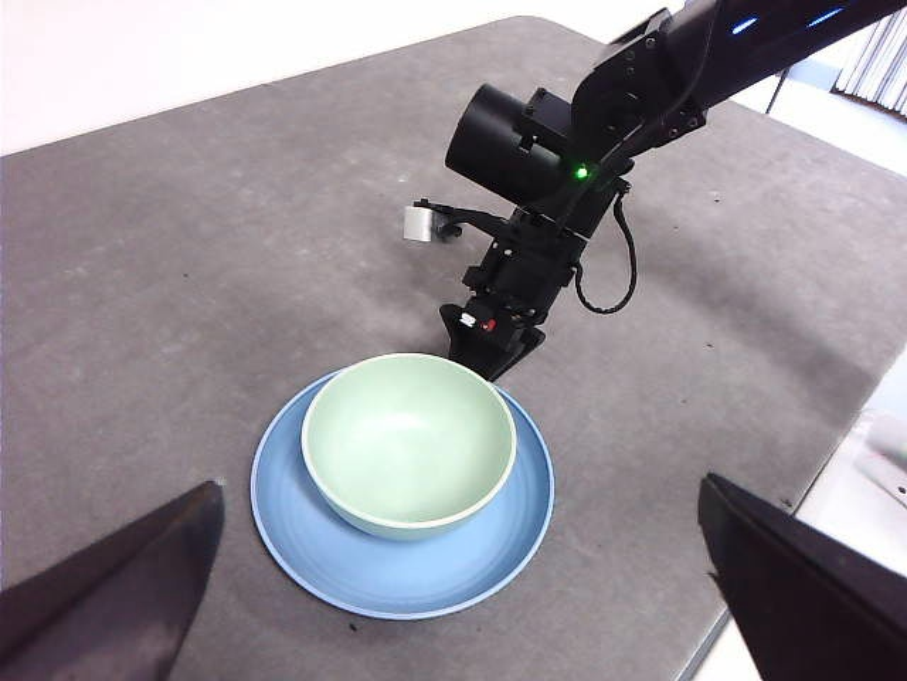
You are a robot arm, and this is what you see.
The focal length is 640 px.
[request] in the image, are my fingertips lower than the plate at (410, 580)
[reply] Nope.
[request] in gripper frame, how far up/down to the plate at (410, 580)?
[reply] Down: 21.1 cm.
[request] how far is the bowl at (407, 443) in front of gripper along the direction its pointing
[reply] 31.0 cm.
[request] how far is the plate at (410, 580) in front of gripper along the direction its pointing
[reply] 22.1 cm.
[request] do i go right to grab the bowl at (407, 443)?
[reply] Nope.
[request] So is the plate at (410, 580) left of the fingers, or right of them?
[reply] Left.
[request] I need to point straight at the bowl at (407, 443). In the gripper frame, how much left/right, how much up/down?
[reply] Left: 4.3 cm, down: 16.4 cm.
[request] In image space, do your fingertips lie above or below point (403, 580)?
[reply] Above.
